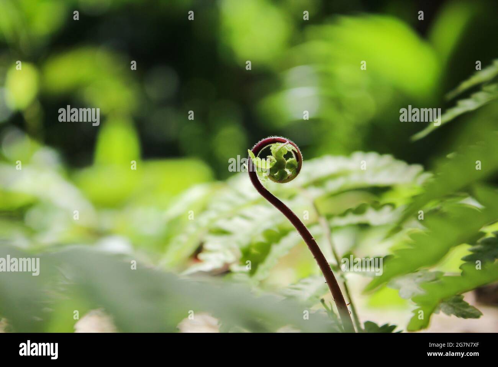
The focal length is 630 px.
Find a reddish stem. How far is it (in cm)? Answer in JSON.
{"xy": [302, 227], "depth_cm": 28.5}
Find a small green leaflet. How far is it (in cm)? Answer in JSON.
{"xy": [458, 308], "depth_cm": 29.2}
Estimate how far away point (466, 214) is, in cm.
29.4
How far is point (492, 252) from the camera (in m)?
0.29
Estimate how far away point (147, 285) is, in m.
0.28
